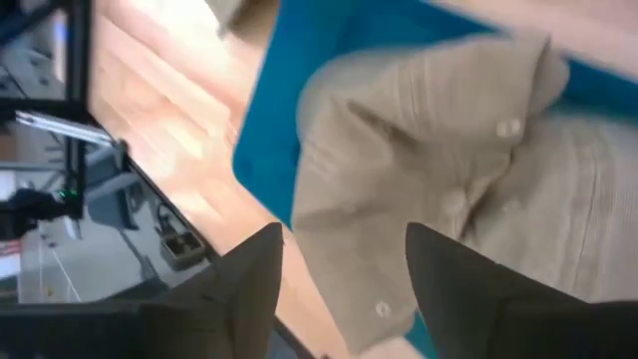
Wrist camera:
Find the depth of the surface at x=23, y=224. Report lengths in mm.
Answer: Depth: 680 millimetres.
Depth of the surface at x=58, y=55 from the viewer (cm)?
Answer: Close to 67.6 centimetres.
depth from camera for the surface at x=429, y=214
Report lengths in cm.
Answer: The depth is 17.6 centimetres.
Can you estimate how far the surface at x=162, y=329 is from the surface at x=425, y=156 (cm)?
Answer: approx 15.3 centimetres
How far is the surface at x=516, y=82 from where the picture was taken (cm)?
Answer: Maybe 12.8 centimetres.
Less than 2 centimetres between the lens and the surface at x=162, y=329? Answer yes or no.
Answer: No
